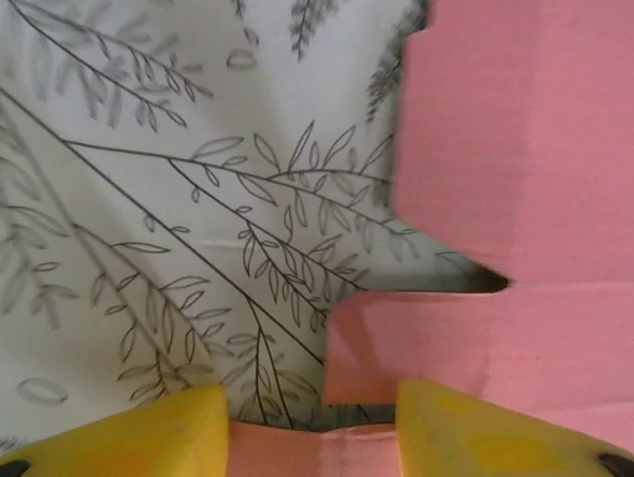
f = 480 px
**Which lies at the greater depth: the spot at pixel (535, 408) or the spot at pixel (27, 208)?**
The spot at pixel (535, 408)

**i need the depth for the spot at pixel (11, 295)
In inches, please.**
3.2 inches

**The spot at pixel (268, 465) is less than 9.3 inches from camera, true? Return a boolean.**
True

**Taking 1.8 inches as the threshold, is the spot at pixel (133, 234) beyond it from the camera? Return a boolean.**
True

